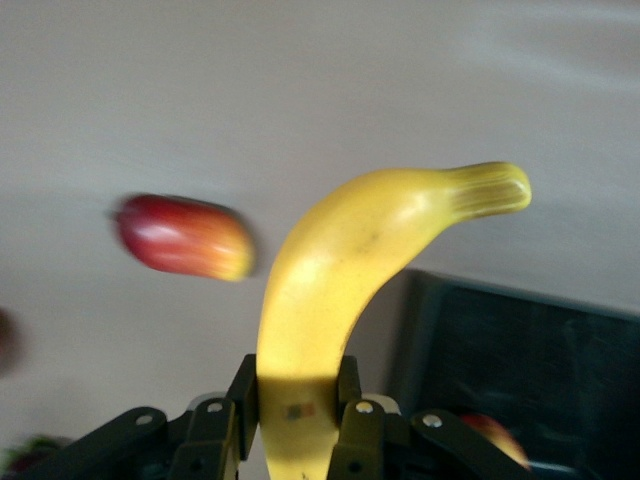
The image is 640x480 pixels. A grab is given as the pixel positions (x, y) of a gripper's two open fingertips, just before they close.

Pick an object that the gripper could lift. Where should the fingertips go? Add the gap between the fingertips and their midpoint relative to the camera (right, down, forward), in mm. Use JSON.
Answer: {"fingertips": [[182, 283], [194, 189]], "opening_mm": 85, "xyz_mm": [-120, -6, 344]}

